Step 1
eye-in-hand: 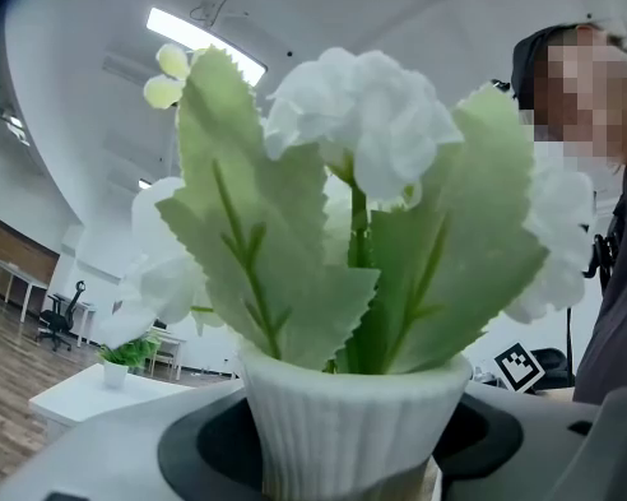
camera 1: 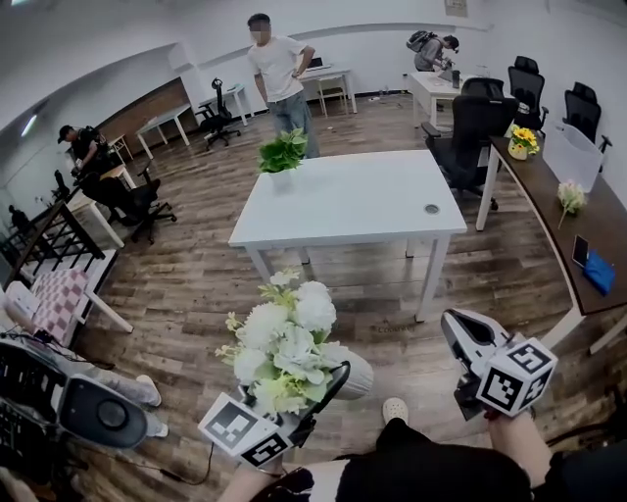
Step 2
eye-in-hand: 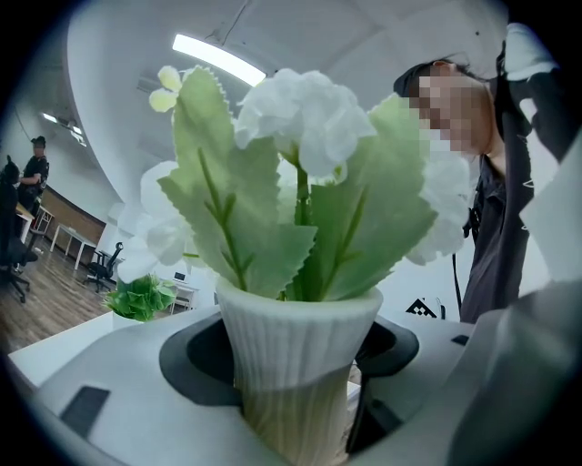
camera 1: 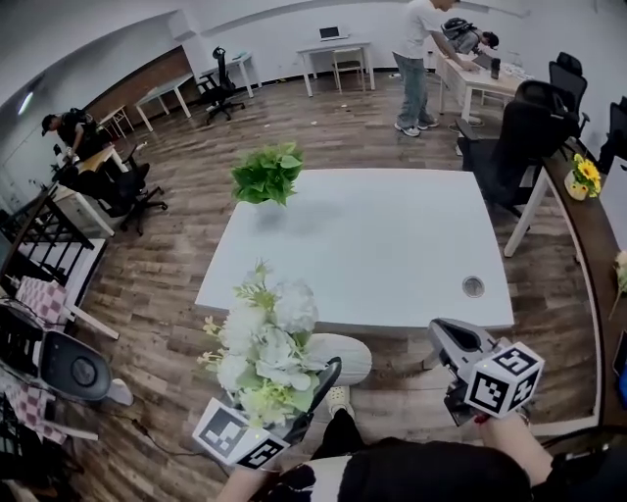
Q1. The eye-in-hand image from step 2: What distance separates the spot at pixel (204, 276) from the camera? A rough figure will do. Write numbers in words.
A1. One hundred thirty-three inches

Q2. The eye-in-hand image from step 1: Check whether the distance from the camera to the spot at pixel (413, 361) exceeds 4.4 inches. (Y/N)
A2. N

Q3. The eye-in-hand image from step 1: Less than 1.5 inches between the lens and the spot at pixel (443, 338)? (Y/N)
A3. N

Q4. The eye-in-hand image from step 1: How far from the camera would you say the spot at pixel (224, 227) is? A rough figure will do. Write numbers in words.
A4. Three inches

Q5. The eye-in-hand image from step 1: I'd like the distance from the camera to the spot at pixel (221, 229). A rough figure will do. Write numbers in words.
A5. Three inches

